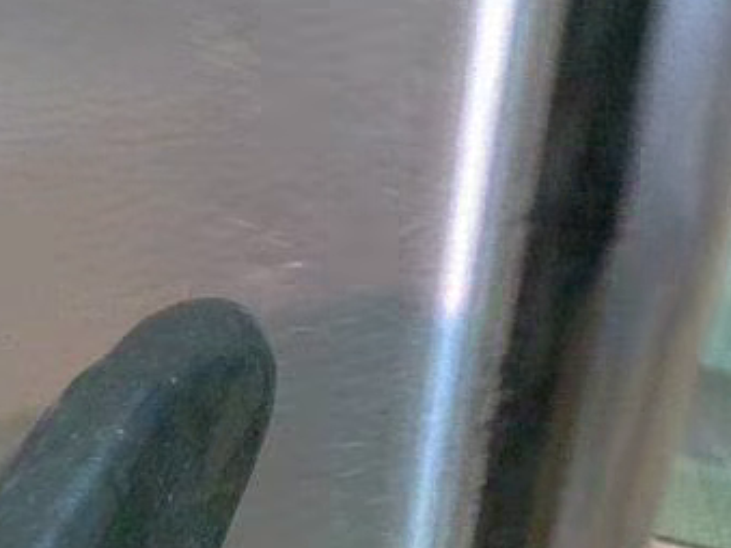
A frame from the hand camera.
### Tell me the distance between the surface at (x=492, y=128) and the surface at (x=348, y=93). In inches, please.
0.8

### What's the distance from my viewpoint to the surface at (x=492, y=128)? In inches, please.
4.6

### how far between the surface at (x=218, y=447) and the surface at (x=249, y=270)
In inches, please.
1.7

